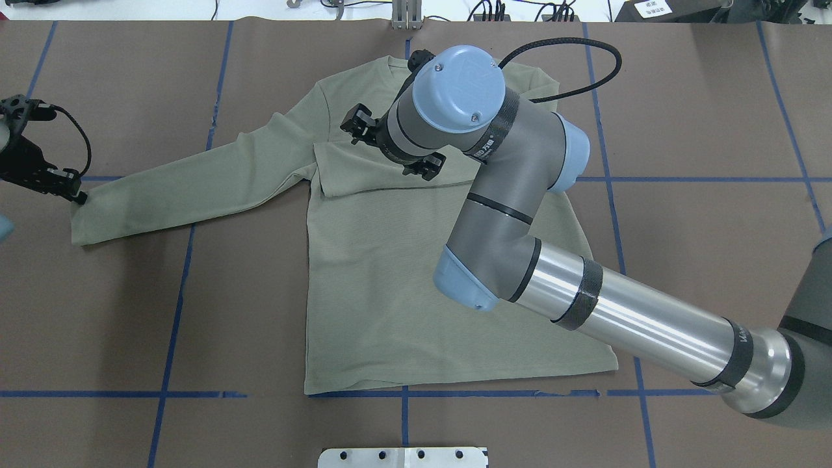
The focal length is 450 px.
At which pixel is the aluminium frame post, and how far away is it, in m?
(405, 14), 0.987 m
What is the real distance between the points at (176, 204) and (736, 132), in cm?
113.7
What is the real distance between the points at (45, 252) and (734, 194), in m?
1.311
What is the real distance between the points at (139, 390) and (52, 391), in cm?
14.0
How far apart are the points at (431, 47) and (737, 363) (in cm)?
84.1
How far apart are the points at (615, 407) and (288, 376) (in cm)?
54.9
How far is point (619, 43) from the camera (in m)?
1.029
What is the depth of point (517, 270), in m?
0.458
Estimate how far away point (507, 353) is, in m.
0.784
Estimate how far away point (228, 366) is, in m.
0.767
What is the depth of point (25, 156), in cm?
72.5
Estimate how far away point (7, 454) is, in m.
0.712
